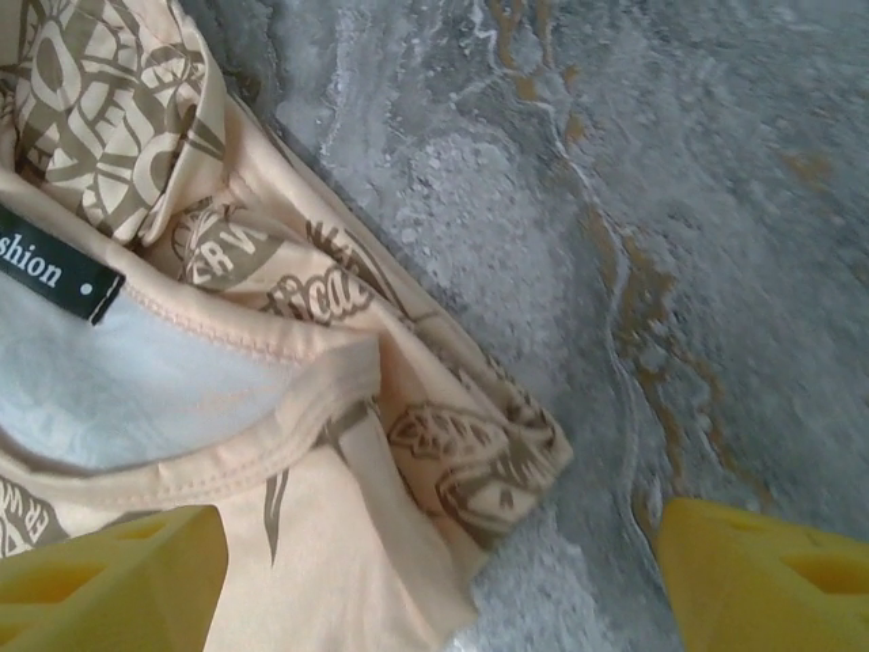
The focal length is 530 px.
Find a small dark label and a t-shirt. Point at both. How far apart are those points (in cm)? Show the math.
Small dark label: pixel (44, 264), depth ≈ 14.0 cm
T-shirt: pixel (261, 370), depth ≈ 12.8 cm
Offset in the image plane ≈ 6.8 cm
Depth offset = 14.0 - 12.8 = 1.2 cm
Total distance = √(offset in the image plane² + depth offset²) = √(6.8² + 1.2²) = 6.9 cm
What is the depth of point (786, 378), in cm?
10.9
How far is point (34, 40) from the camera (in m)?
0.162
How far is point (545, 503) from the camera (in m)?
0.125
